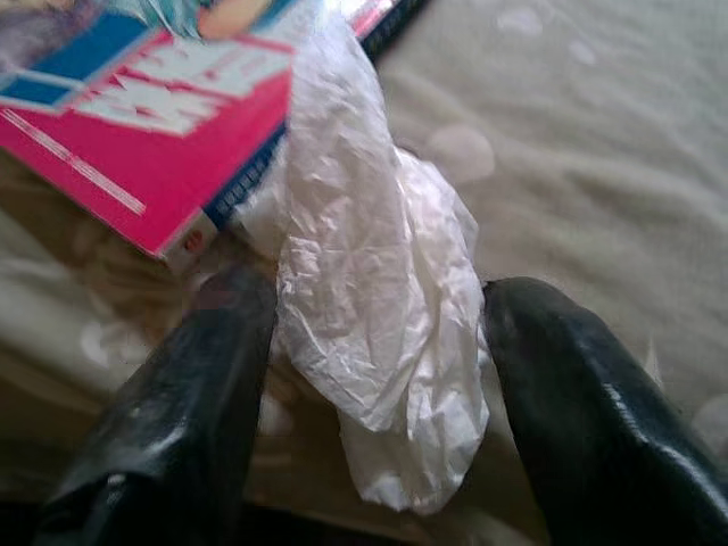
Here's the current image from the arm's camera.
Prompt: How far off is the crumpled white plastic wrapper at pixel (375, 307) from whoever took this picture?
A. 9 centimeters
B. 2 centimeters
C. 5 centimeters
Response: A.

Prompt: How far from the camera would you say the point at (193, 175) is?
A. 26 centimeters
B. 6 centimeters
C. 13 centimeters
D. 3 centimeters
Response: C.

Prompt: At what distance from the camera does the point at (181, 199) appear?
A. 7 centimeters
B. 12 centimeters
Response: B.

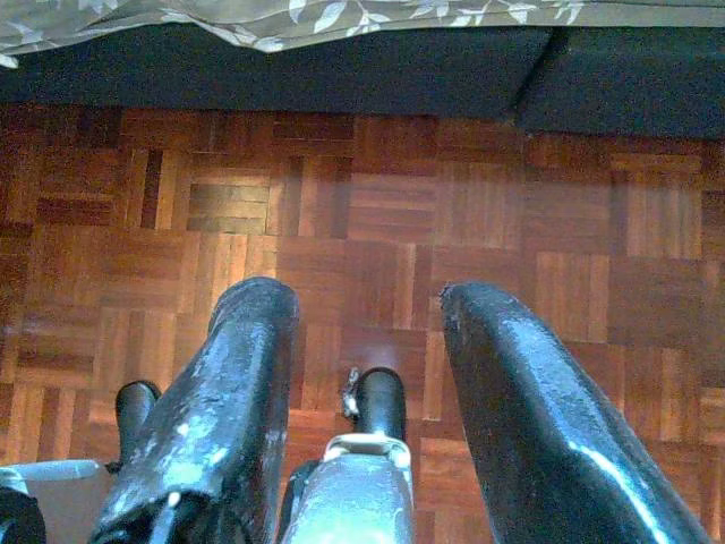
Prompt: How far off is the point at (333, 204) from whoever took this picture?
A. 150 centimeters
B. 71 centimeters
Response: B.

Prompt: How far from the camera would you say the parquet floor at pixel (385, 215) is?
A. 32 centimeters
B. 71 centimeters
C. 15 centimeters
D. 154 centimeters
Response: B.

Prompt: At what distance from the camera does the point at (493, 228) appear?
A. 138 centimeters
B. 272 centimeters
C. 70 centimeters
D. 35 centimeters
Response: C.

